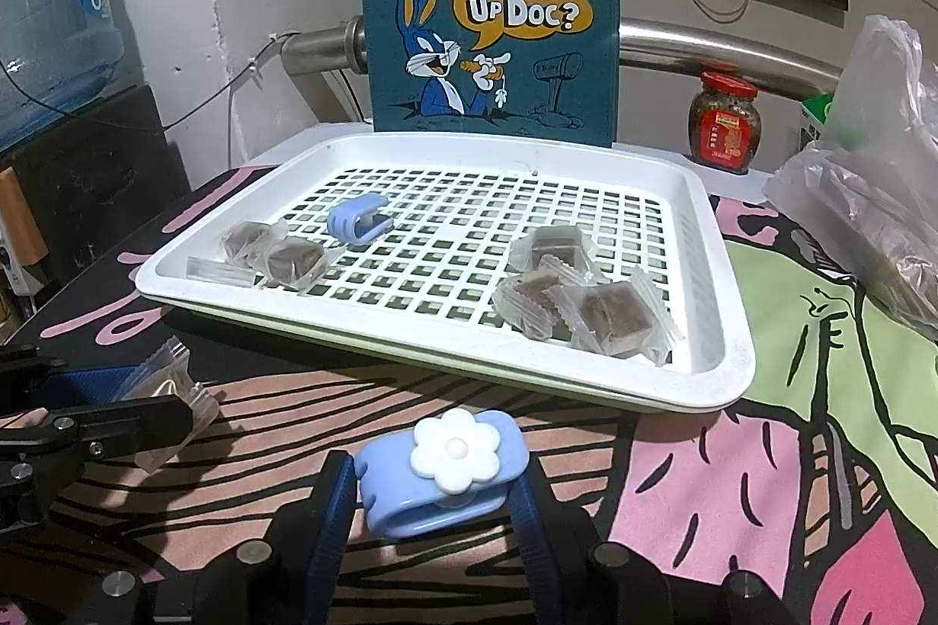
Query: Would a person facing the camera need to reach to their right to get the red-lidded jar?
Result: No.
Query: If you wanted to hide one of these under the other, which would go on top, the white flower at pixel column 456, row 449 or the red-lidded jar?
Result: The red-lidded jar.
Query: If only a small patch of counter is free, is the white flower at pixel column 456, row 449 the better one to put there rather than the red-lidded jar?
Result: Yes.
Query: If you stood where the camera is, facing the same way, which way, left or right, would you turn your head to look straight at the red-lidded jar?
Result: Right.
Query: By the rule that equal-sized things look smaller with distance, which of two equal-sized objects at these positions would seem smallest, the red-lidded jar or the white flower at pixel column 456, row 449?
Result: The red-lidded jar.
